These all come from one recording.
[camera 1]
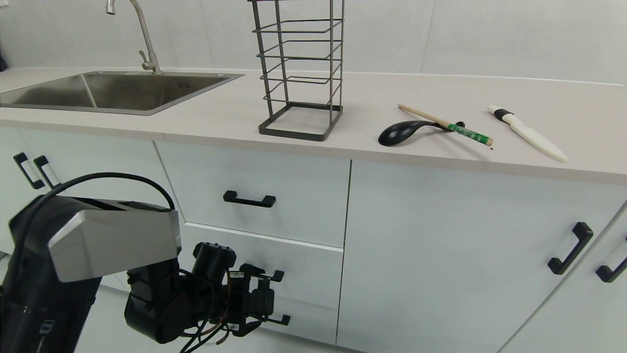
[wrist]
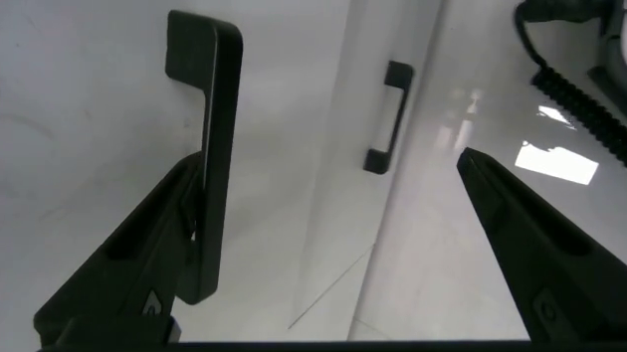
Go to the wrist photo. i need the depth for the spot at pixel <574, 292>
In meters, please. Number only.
0.072

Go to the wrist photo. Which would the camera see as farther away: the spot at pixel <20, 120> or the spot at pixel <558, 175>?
spot at pixel <558, 175>

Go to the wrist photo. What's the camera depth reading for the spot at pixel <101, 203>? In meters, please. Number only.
0.097

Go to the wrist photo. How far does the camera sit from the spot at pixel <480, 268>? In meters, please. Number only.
0.455

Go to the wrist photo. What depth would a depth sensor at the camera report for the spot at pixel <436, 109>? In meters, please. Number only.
0.449

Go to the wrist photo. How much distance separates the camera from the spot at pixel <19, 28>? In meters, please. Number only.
0.072

